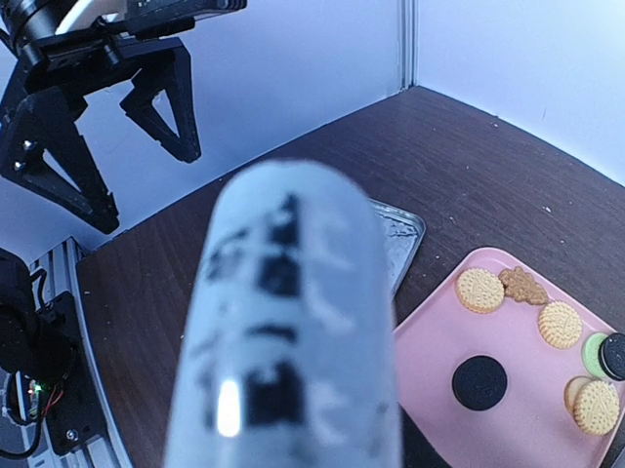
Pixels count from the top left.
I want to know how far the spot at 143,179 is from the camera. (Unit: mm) Maybe 444 mm.
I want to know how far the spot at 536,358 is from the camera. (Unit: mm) Maybe 233 mm.
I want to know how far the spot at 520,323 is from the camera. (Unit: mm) Maybe 258 mm.
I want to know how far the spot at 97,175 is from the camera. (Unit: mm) Maybe 132 mm.
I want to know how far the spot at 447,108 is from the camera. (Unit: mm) Maybe 549 mm.
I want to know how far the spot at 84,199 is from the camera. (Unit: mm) Maybe 138 mm.
